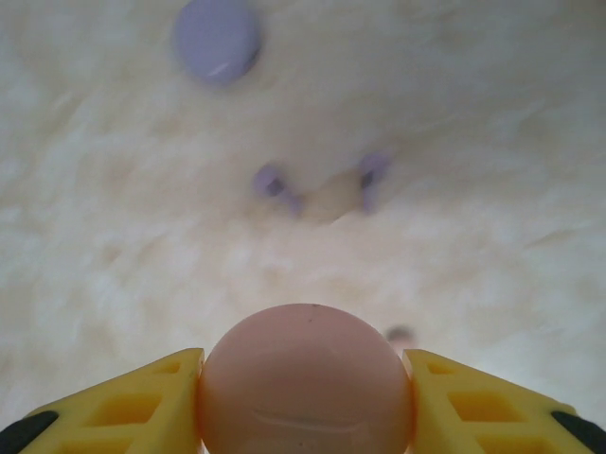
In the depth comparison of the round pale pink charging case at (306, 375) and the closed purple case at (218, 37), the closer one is the round pale pink charging case.
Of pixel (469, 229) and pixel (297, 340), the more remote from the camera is pixel (469, 229).
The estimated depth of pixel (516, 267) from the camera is 193 mm.
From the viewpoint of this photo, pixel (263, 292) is 219 mm away.
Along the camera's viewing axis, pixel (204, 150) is 225 mm out.
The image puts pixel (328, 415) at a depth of 73 mm.
